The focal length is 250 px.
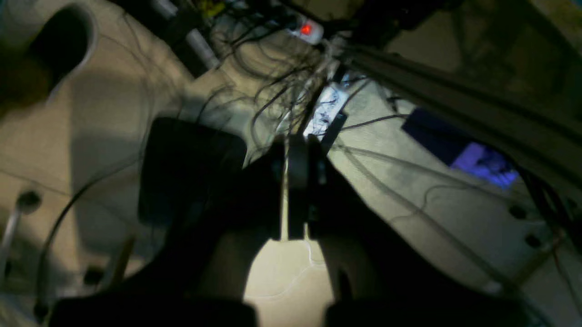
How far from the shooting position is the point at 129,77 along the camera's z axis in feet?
1.167

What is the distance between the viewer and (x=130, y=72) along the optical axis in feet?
1.157

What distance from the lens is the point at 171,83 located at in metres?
0.367
